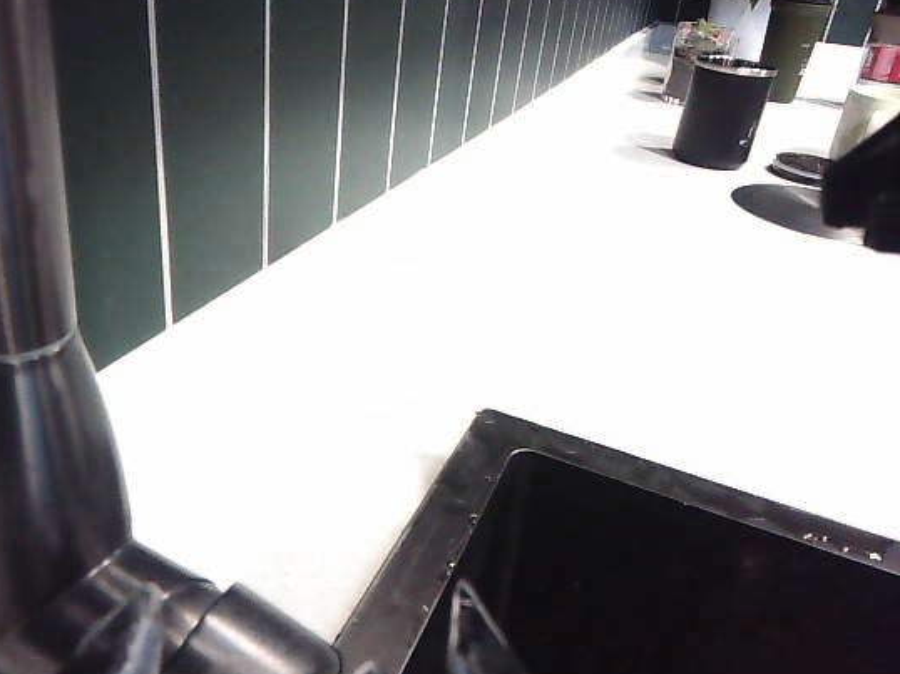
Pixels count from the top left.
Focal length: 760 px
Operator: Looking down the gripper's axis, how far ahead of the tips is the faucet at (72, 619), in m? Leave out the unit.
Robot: 0.044
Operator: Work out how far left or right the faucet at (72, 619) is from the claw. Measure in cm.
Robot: 5.6 left
